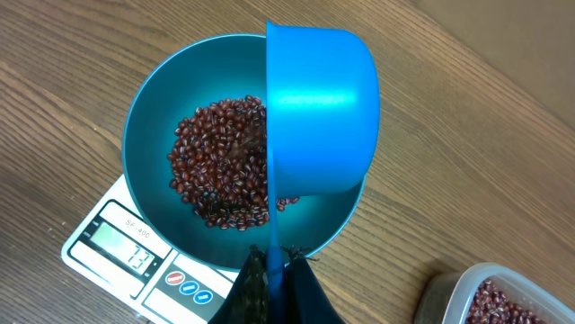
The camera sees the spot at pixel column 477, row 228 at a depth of 35 cm.
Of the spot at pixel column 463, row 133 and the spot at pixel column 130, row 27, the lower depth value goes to the spot at pixel column 130, row 27.
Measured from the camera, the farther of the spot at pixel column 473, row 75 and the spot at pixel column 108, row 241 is the spot at pixel column 473, row 75.
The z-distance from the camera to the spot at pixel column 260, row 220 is 25 cm.
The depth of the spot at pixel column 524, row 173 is 38 cm.
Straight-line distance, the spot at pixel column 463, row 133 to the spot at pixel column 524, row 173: 10 cm.
